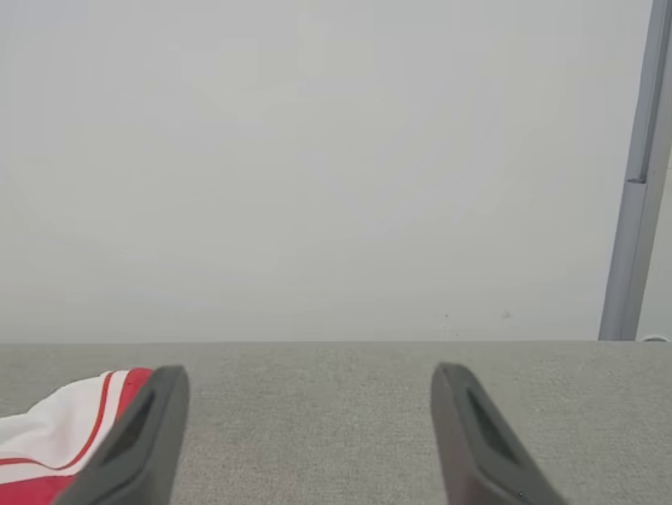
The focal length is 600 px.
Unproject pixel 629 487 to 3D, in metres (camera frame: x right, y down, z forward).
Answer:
(0.154, 0.124, 0.320)

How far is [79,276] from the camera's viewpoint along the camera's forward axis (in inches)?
25.57

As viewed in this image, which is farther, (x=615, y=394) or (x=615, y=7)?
(x=615, y=7)

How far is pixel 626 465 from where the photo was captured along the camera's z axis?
33.7 centimetres

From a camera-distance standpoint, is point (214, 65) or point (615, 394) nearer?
point (615, 394)

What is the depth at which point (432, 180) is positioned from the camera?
24.49 inches

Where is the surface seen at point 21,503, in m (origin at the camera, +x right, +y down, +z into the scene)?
(-0.140, 0.112, 0.253)

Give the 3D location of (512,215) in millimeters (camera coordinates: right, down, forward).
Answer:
(180, -36, 634)

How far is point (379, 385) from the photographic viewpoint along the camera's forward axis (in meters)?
0.42

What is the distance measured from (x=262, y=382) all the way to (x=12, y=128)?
39.5 centimetres

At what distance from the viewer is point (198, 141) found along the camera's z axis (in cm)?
60.7

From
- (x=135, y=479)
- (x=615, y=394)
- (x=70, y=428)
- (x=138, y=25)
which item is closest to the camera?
(x=135, y=479)

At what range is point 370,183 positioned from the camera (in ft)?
2.04

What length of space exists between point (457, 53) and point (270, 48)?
17.7 centimetres

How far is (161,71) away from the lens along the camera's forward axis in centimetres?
58.6

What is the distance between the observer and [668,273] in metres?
0.70

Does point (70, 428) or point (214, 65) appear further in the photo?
point (214, 65)

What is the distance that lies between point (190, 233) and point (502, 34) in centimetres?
36.5

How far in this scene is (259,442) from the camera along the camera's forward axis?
0.35m

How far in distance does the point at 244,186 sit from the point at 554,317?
14.27 inches

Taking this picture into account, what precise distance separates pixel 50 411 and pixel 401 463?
8.01 inches

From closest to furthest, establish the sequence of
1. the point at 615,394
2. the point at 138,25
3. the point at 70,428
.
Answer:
1. the point at 70,428
2. the point at 615,394
3. the point at 138,25

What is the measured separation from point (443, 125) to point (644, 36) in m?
0.20
